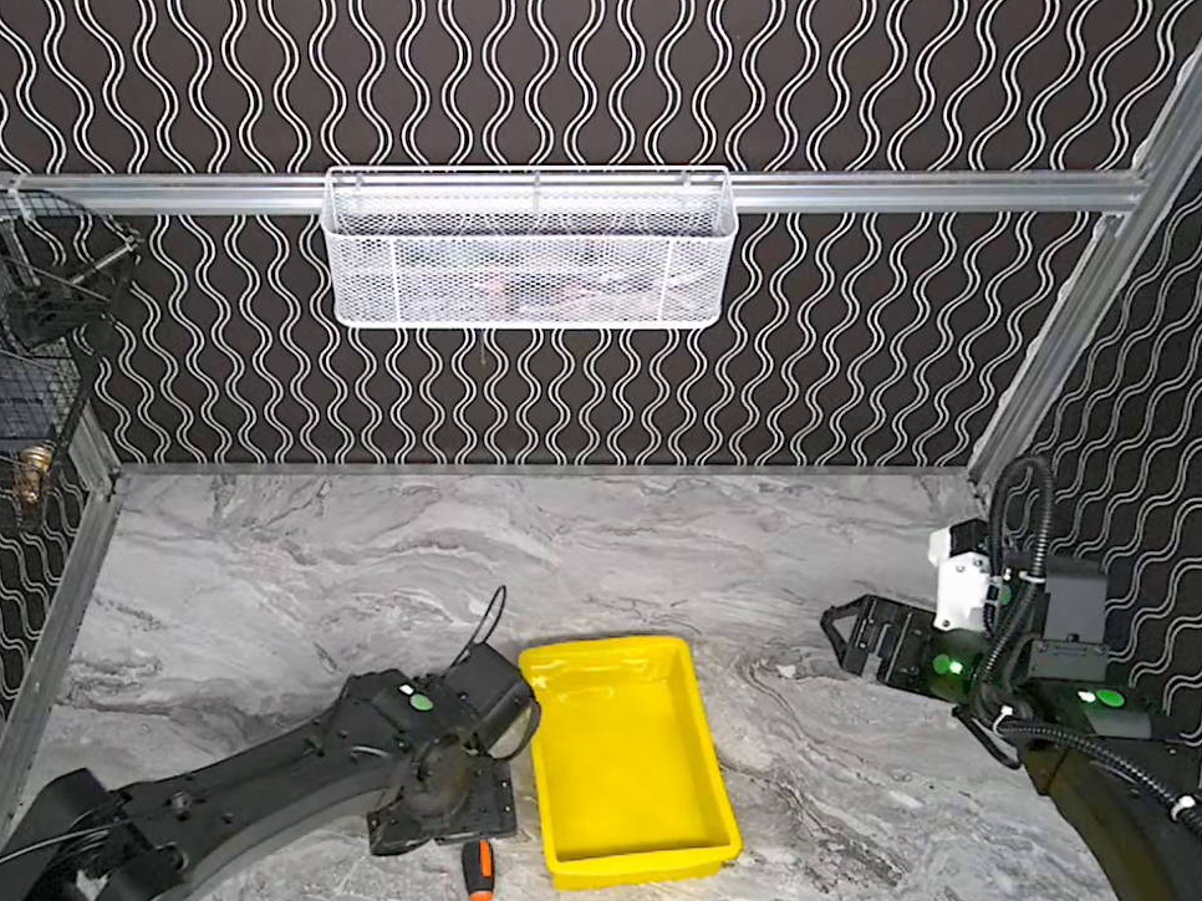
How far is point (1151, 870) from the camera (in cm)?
49.3
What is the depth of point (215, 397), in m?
1.186
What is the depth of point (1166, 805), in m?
0.507
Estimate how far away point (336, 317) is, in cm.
93.8
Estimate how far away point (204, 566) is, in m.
1.134
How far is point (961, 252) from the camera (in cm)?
102.9
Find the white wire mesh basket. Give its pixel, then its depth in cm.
(493, 229), 60.6 cm
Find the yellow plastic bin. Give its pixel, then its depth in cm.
(636, 787), 94.7 cm
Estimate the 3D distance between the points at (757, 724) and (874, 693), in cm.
14.4
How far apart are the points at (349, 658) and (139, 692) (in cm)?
23.0
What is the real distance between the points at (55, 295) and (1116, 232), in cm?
108.6
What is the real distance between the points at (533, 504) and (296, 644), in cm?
34.8
